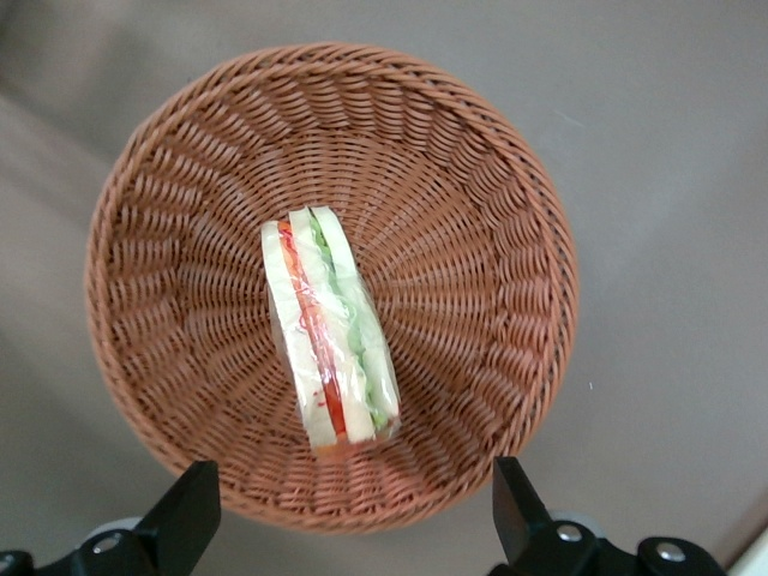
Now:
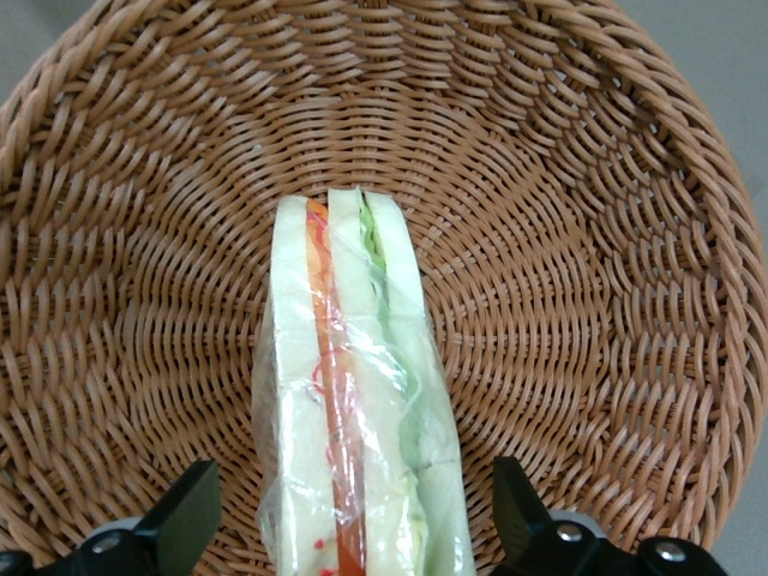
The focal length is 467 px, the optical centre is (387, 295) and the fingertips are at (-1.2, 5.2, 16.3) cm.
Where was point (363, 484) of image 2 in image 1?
[333, 364]
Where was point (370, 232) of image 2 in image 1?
[319, 232]
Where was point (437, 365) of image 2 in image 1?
[366, 300]
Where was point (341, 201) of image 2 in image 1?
[297, 218]
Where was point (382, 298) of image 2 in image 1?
[330, 271]
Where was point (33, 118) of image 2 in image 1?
[124, 185]
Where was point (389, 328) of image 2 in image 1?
[337, 286]
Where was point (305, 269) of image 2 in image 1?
[284, 265]
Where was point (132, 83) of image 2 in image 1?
[178, 155]
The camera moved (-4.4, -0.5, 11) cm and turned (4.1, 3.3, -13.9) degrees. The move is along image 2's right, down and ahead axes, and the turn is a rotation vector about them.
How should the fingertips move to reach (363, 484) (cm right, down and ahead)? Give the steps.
Match in image 1: (333, 364)
Lens distortion: small
Without the rotation = (333, 364) rotated by (-4.1, -3.3, 13.9) degrees = (285, 380)
Disparity in y = 380 - 484 = -104 px
Pixels from centre = 380 - 295 = 85 px
Depth = (focal length × move down - pixels from centre × move ahead) / disparity = (467 × (-0.5) - 85 × 11) / (-104) = (-233.5 - 935) / (-104) = -1168.5 / (-104) = 11.2 cm
Right of the camera = (x - centre x) × depth / focal length = (363 - 387) × 11.2 / 467 = -0.6 cm
Down from the camera = (y - centre y) × depth / focal length = (484 - 295) × 11.2 / 467 = 4.5 cm
Offset = (right, down, depth) - fingertips = (-0.6, 4.5, 11.2) - (-1.2, 5.2, 16.3) = (0.6, -0.7, -5.1) cm
Between the fingers? maybe
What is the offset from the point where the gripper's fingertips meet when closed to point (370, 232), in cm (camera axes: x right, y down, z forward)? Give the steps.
Match in image 1: (319, 232)
Lens distortion: small
Without the rotation = (319, 232) rotated by (-4.1, -3.3, 13.9) degrees = (305, 247)
Disparity in x = 305 - 370 = -65 px
Pixels from centre = 305 - 387 = -82 px
Depth = (focal length × move right - pixels from centre × move ahead) / disparity = (467 × (-4.4) - (-82) × 11) / (-65) = (-2054.8 - (-902)) / (-65) = -1152.8 / (-65) = 17.7 cm
Right of the camera = (x - centre x) × depth / focal length = (370 - 387) × 17.7 / 467 = -0.6 cm
Down from the camera = (y - centre y) × depth / focal length = (232 - 295) × 17.7 / 467 = -2.4 cm
Offset = (right, down, depth) - fingertips = (-0.6, -2.4, 17.7) - (-1.2, 5.2, 16.3) = (0.6, -7.6, 1.4) cm
Between the fingers? no
